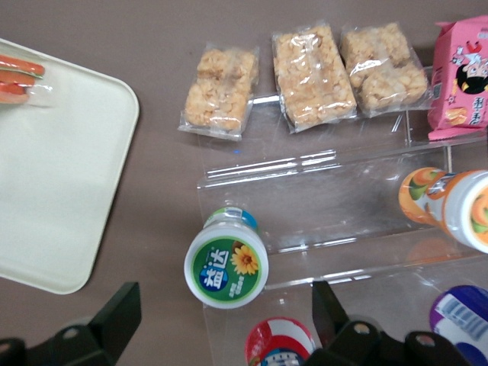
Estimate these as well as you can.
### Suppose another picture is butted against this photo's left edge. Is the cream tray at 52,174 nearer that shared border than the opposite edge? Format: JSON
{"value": "yes"}

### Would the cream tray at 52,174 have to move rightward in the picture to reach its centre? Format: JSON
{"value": "yes"}

